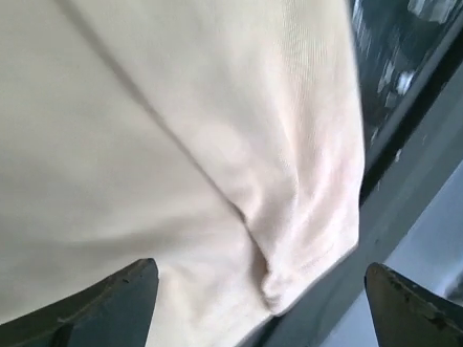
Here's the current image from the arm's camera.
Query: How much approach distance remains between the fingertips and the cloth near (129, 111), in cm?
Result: 3.2 cm ahead.
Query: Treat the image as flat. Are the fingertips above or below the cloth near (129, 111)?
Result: The fingertips appear below the cloth near (129, 111) in the image.
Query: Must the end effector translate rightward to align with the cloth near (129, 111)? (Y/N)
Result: N
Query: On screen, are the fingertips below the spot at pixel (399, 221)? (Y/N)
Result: Y.
